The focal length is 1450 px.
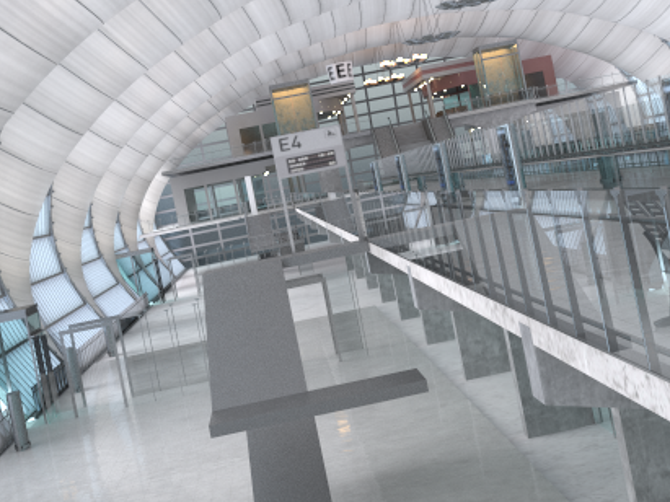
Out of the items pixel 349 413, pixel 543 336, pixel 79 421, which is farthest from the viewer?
pixel 79 421

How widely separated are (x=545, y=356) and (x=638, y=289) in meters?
4.11

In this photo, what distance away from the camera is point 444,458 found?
104 ft

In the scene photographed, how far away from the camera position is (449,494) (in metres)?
28.3

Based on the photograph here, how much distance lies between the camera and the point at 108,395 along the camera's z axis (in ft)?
184

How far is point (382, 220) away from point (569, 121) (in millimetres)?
13323

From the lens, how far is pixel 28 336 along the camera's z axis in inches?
2015

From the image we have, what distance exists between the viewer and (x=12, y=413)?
45.9 metres

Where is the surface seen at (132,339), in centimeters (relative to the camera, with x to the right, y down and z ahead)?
(-704, 307, 5137)

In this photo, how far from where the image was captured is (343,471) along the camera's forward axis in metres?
32.5

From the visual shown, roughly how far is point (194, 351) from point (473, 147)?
13.2 metres

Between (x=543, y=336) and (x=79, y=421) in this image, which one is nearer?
(x=543, y=336)

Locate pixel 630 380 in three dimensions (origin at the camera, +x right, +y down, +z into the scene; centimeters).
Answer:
(180, 79, 881)

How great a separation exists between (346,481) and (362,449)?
3332 mm

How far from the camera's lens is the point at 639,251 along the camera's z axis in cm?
786

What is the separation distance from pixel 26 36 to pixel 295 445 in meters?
20.6

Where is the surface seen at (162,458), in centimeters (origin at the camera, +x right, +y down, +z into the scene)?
(-457, 549, 3923)

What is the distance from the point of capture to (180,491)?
3422 cm

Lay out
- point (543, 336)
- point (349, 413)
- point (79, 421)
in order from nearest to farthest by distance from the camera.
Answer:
point (543, 336)
point (349, 413)
point (79, 421)

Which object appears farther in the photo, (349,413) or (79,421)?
(79,421)

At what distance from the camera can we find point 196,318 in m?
51.4

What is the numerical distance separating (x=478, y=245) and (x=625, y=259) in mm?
5876
